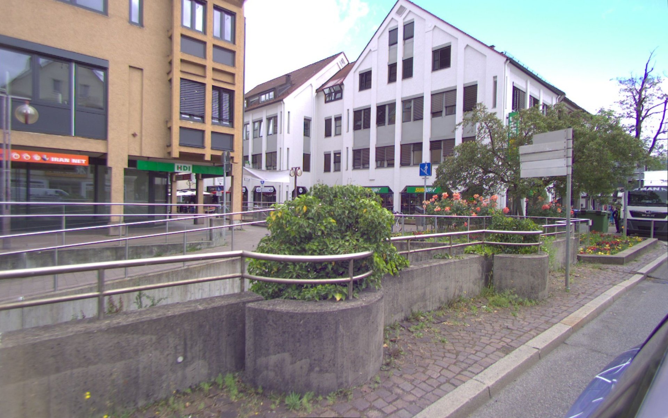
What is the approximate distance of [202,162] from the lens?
16194 millimetres

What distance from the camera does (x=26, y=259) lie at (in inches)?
347

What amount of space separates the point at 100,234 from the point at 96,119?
4.09 meters

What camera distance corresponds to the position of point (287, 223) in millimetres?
3296

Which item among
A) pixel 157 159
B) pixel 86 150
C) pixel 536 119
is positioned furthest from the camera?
pixel 157 159

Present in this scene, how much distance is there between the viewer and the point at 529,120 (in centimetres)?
1420

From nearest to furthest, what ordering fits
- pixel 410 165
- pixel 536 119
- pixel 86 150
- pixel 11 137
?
pixel 11 137 → pixel 86 150 → pixel 536 119 → pixel 410 165

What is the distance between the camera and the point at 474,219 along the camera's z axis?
45.7ft

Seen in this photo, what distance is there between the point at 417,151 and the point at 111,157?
20.6 metres

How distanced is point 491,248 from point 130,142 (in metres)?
13.1

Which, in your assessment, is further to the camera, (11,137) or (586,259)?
(11,137)

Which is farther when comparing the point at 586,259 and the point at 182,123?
the point at 182,123

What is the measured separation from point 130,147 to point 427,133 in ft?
63.7

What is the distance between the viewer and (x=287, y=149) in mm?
32306

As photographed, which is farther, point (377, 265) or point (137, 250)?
point (377, 265)

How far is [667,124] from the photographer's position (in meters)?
32.2

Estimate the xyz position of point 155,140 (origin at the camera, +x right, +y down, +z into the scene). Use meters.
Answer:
(-6.92, -2.47, 13.73)

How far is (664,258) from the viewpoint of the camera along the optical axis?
9.78 meters

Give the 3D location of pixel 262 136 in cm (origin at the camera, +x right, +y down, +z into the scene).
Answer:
(-664, -662, 3442)

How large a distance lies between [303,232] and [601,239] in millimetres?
13620

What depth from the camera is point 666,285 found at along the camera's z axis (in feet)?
22.9

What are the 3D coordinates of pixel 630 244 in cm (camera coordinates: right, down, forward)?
(974, 122, 1117)

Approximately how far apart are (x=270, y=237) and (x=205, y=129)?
12.2 metres
